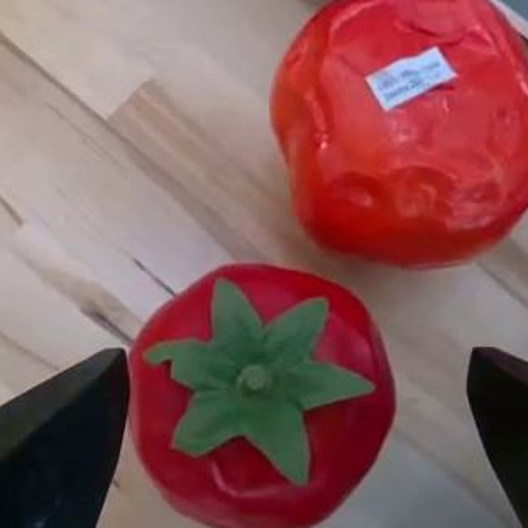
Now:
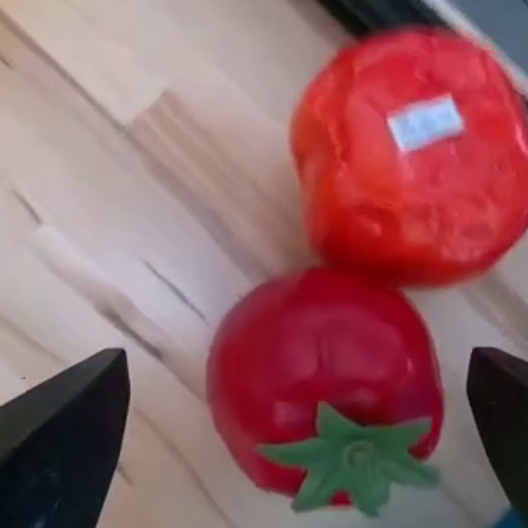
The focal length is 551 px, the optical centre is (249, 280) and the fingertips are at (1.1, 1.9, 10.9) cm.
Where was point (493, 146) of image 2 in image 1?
[491, 94]
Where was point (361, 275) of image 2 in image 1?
[354, 255]
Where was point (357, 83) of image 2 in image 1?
[333, 43]
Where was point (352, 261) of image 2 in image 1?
[343, 241]
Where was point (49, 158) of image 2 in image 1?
[30, 157]
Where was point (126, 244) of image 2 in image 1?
[111, 240]
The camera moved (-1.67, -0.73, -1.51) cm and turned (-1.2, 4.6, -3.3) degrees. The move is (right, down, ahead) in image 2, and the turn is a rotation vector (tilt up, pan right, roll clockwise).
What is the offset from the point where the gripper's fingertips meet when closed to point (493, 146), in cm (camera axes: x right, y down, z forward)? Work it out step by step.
In image 1: (491, 94)
Lens distortion: small
With the camera's turn undone = (491, 94) rotated by (1.2, -4.6, 3.3) degrees = (452, 100)
Shift in y = 100 - 146 = -46 px
Pixels from centre = 100 - 280 = -180 px
Depth = (focal length * move down - pixels from centre * move ahead) / shift = (551 * (-0.73) - (-180) * (-1.51)) / (-46) = (-402.23 - 271.8) / (-46) = -674.03 / (-46) = 14.7 cm
Right of the camera = (x - centre x) * depth / focal length = (493 - 249) * 14.7 / 551 = 6.5 cm
Down from the camera = (y - centre y) * depth / focal length = (146 - 280) * 14.7 / 551 = -3.6 cm
Offset = (right, down, depth) - fingertips = (6.5, -3.6, 14.7) - (1.1, 1.9, 10.9) = (5.4, -5.5, 3.8) cm
If I closed now, would that point be between the fingertips? no
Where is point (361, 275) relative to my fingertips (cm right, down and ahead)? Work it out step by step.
In image 1: (354, 255)
Lens distortion: small
With the camera's turn undone = (354, 255) rotated by (1.2, -4.6, 3.3) degrees = (310, 249)
Shift in x = 310 - 361 = -51 px
Pixels from centre = 310 - 249 = 61 px
Depth = (focal length * move right - pixels from centre * move ahead) / shift = (551 * (-1.67) - 61 * (-1.51)) / (-51) = (-920.17 - (-92.11)) / (-51) = -828.06 / (-51) = 16.2 cm
Right of the camera = (x - centre x) * depth / focal length = (361 - 249) * 16.2 / 551 = 3.3 cm
Down from the camera = (y - centre y) * depth / focal length = (275 - 280) * 16.2 / 551 = -0.1 cm
Offset = (right, down, depth) - fingertips = (3.3, -0.1, 16.2) - (1.1, 1.9, 10.9) = (2.2, -2.0, 5.3) cm
If I closed now, would that point be between the fingertips? no
